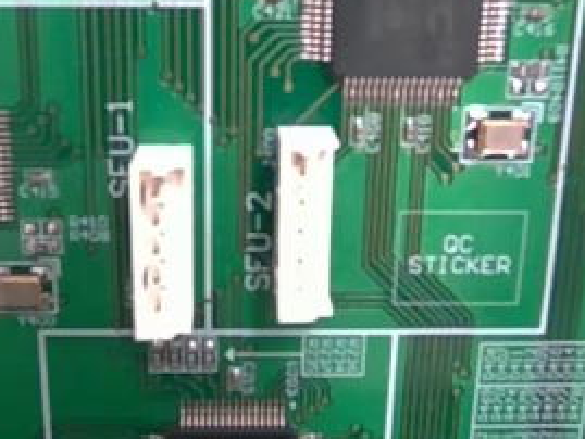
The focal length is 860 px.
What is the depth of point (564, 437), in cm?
6.6
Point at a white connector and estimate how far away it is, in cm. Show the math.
Location: (303, 164)
Edges: (307, 127), (307, 322)
Size in pixels = 322 − 127 = 195 px
Actual size ≈ 1.3 cm
Distance from the camera = focal length × actual size / size in pixels = 860 × 1.3 / 195 = 5.7 cm
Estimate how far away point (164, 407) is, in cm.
6.5
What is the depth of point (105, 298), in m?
0.062
